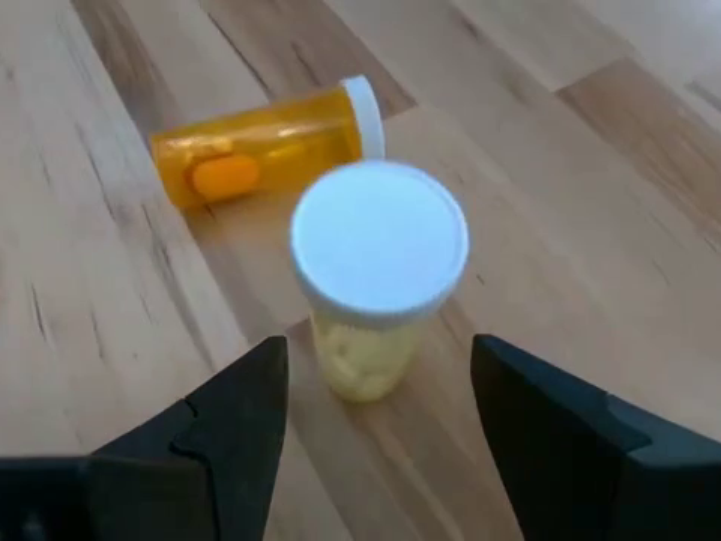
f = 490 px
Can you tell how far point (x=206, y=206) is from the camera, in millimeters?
146 mm
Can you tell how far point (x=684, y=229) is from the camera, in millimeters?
150 mm
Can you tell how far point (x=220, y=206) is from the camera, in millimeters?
146 mm
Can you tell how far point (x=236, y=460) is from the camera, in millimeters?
68 mm
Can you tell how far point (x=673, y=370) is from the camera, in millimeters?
129 mm
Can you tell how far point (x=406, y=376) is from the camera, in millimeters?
125 mm
